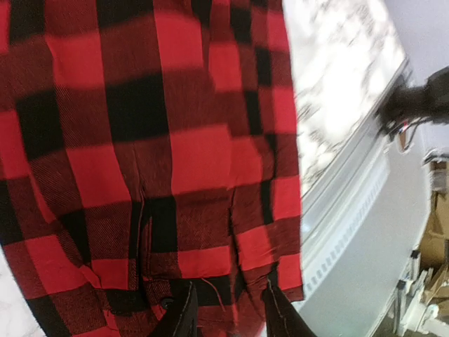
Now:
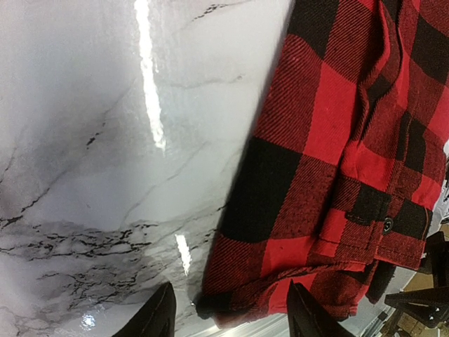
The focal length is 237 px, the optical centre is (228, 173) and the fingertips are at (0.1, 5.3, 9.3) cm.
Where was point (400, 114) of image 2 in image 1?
[127, 208]
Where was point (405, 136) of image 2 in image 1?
[137, 229]
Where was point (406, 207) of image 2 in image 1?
[179, 285]
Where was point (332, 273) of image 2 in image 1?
out of view
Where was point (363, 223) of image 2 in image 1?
[126, 315]
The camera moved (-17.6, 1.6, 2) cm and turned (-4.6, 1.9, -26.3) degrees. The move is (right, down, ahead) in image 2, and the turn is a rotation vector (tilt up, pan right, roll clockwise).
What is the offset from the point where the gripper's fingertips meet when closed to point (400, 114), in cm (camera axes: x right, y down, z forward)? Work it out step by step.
Same point in image 1: (127, 208)
Lens distortion: too large to triangulate
Depth by eye ~ 11.8 cm
Right of the camera ~ 10.7 cm
Down from the camera ~ -3.7 cm
Offset = (right, down, depth) - fingertips = (10.7, -3.7, 11.8) - (0.1, 5.3, 9.3) = (10.6, -9.0, 2.5) cm
If I closed now, would that point be between the fingertips? no
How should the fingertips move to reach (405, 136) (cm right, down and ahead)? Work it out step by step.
Same point in image 1: (137, 229)
Lens distortion: too large to triangulate
Depth by eye ~ 11.5 cm
Right of the camera ~ 10.7 cm
Down from the camera ~ -2.2 cm
Offset = (right, down, depth) - fingertips = (10.7, -2.2, 11.5) - (0.1, 5.3, 9.3) = (10.6, -7.5, 2.2) cm
If I closed now, would that point be between the fingertips? no
